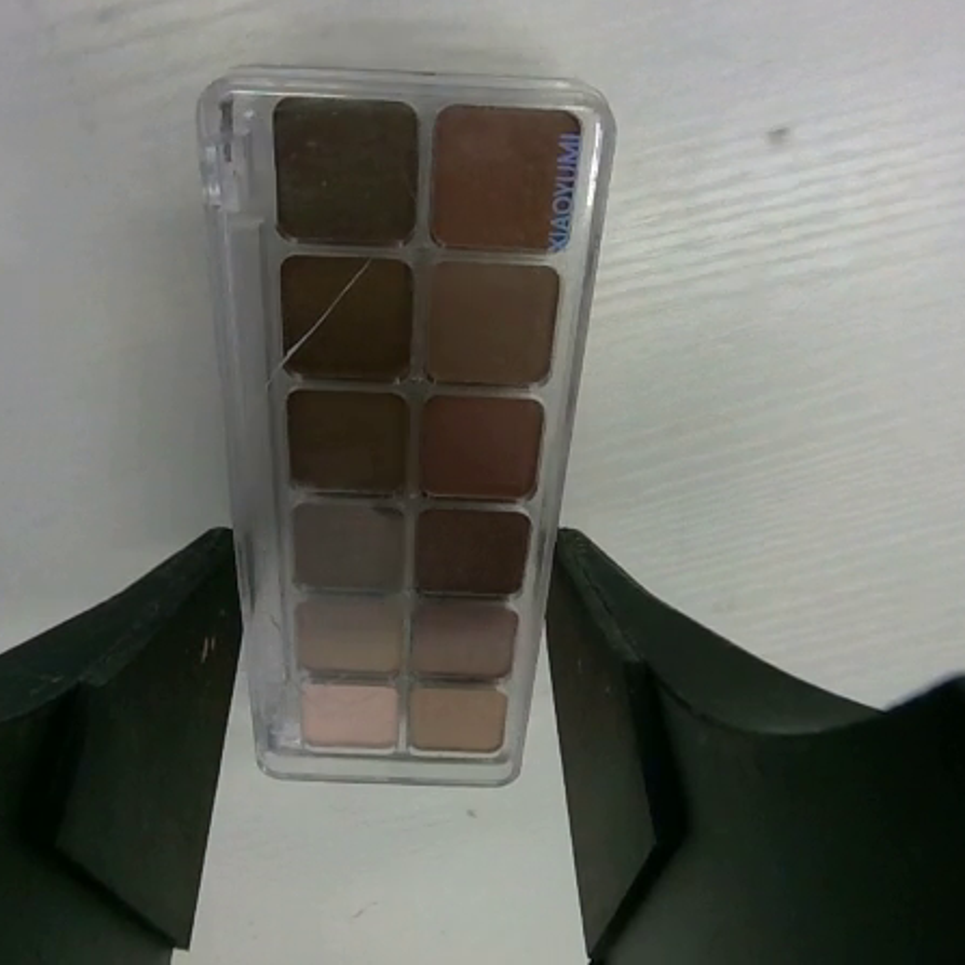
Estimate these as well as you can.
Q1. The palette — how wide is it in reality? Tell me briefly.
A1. About 5.2 centimetres across.

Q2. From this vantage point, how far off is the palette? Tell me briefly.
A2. Estimated at 11.1 centimetres.

